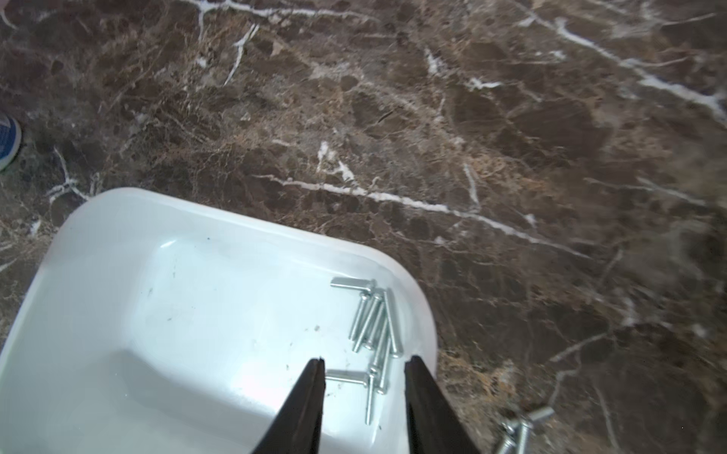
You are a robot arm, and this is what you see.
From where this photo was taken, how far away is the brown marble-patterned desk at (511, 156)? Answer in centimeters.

Close to 21.1 cm.

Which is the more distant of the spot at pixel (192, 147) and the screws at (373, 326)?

the spot at pixel (192, 147)

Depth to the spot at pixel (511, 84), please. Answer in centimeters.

Somewhere near 22.3 cm.

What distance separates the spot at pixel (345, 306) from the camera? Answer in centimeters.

19.8 cm, roughly.

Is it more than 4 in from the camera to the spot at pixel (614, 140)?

Yes

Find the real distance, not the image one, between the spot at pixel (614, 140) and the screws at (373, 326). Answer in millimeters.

Somewhere around 237 mm.

